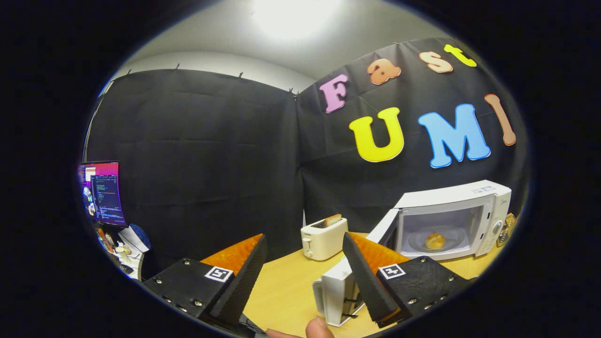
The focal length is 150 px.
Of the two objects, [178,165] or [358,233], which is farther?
[358,233]

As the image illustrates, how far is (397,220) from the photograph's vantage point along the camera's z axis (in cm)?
33.7

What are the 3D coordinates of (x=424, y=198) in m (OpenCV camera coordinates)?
(0.394, 0.088, 0.390)

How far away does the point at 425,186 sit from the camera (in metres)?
0.552

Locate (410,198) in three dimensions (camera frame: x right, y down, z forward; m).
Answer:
(0.379, 0.095, 0.452)

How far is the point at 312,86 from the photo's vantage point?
1.117 meters

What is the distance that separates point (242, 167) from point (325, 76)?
3.415ft

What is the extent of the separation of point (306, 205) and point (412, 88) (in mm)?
1133

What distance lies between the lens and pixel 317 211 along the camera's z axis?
1057mm

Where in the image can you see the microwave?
(453, 213)

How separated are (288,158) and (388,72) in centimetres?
98.2

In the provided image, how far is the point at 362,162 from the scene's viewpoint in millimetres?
818

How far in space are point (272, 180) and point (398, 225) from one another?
0.819 metres

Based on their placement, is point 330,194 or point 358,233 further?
point 330,194

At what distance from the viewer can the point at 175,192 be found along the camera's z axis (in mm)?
609

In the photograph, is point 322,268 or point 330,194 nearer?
point 322,268

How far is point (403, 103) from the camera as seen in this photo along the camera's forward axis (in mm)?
598

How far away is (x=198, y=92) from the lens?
710mm

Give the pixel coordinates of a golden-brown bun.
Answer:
(435,241)
